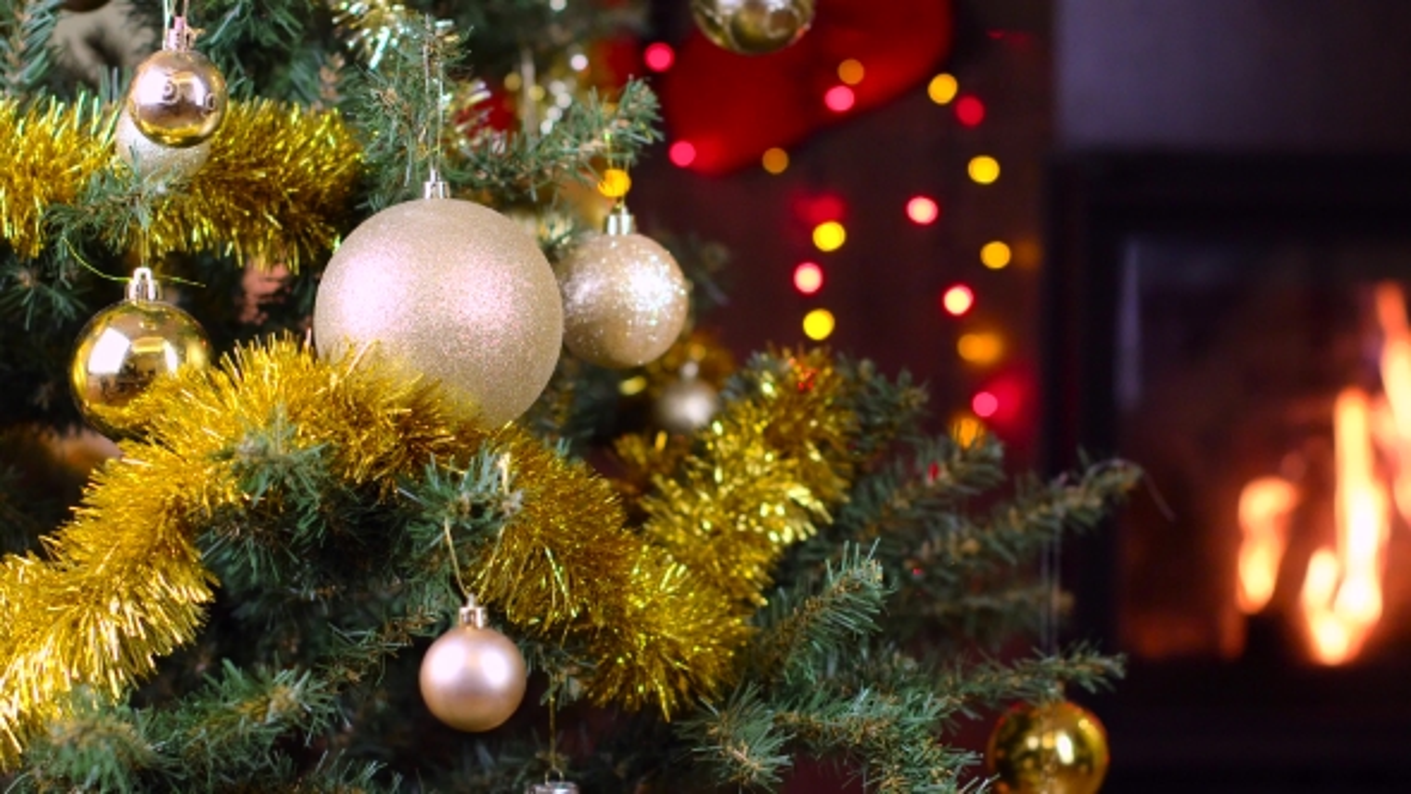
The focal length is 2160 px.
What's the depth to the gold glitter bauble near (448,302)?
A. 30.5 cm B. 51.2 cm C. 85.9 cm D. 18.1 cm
C.
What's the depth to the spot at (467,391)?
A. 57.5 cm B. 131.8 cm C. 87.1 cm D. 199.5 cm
C.
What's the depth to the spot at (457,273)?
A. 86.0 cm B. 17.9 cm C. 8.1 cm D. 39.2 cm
A.
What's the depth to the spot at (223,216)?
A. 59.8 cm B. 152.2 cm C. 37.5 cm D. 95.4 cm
D.
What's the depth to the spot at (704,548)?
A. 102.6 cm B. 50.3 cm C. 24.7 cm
A.
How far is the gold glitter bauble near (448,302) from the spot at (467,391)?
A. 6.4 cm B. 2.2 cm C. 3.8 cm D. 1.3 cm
C.
